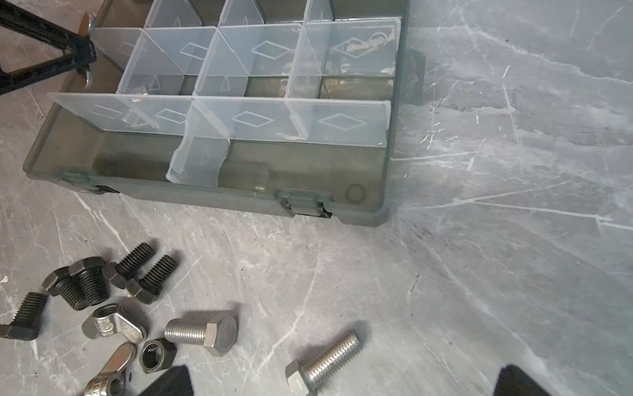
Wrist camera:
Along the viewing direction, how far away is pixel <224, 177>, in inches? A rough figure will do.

11 in.

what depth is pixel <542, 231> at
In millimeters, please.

201 mm.

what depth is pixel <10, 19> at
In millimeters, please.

233 mm.

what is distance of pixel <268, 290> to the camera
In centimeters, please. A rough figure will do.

24 cm.

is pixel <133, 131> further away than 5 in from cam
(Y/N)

Y.

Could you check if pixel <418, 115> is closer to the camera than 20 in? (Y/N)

Y.

